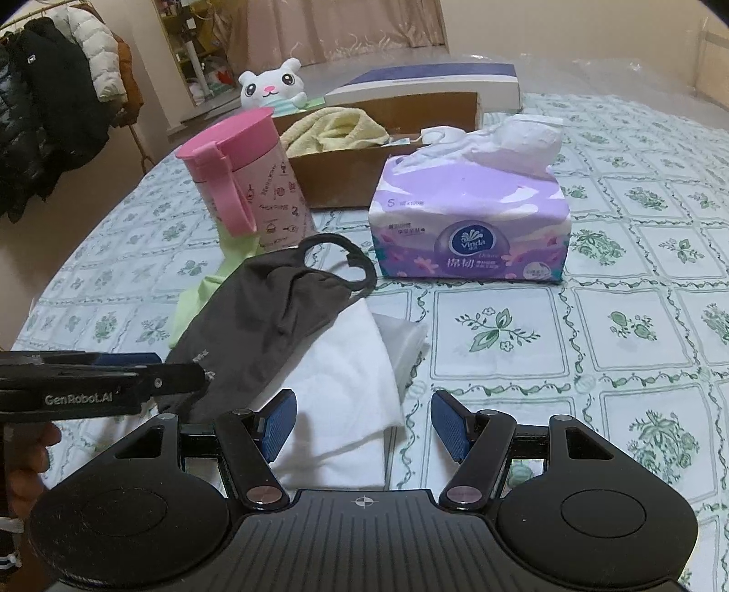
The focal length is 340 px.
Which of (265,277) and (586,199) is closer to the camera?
(265,277)

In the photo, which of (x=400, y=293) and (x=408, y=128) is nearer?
(x=400, y=293)

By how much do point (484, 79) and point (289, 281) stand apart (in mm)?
490

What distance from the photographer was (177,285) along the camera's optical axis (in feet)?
1.068

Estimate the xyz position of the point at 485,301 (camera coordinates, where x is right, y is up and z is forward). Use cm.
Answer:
(8.3, 0.9, 22.2)

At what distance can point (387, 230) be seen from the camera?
223 mm

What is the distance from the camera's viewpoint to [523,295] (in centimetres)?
21.6

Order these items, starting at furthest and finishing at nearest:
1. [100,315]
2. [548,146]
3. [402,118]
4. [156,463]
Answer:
1. [402,118]
2. [100,315]
3. [548,146]
4. [156,463]

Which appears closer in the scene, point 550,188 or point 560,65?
point 550,188

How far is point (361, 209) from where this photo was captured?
0.340 m

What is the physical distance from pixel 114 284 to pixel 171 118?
1636 millimetres

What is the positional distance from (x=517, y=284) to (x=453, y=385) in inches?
3.58

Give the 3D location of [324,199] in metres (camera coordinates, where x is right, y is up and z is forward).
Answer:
(-0.041, 0.119, 0.339)

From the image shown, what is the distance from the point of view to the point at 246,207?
249 mm

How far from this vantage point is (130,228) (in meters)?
0.485

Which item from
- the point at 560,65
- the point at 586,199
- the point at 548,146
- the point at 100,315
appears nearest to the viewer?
the point at 548,146

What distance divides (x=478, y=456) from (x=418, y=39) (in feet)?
7.107

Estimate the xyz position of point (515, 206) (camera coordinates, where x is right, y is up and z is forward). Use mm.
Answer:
(94, 67, 189)

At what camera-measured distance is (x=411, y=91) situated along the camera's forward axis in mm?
495

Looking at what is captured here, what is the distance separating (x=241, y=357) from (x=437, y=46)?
6.630ft

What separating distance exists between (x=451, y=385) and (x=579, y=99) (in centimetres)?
68.6

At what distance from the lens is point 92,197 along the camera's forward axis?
1118 millimetres

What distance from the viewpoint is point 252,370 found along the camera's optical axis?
19.6cm
